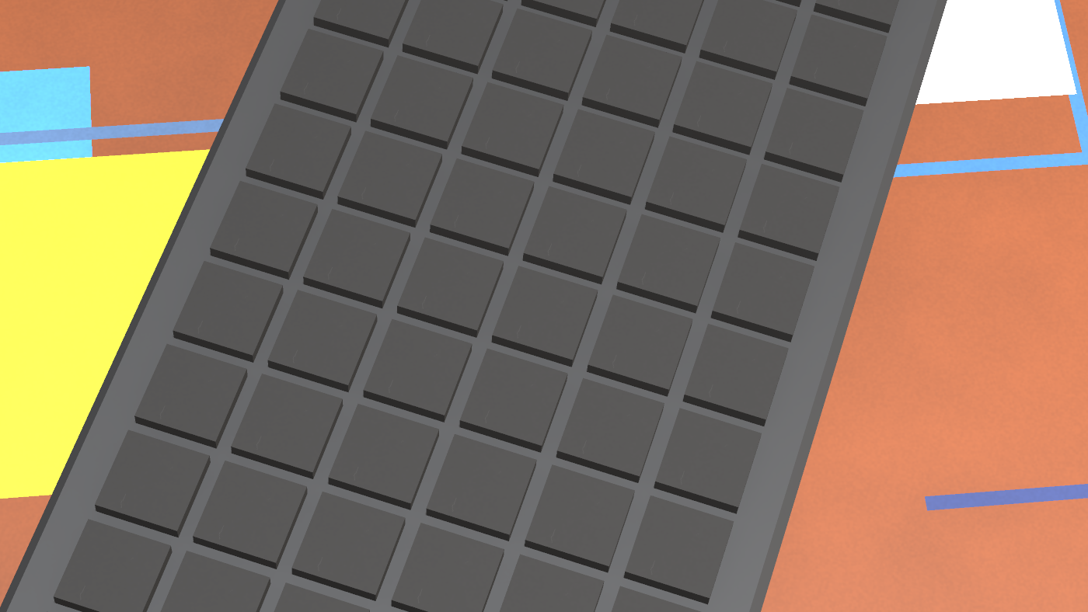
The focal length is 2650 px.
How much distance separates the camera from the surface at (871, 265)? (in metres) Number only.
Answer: 0.532
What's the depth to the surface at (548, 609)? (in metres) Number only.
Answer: 0.475
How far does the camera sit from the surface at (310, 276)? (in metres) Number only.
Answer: 0.505
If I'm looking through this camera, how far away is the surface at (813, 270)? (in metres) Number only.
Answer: 0.512
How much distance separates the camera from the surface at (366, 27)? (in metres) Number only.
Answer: 0.533
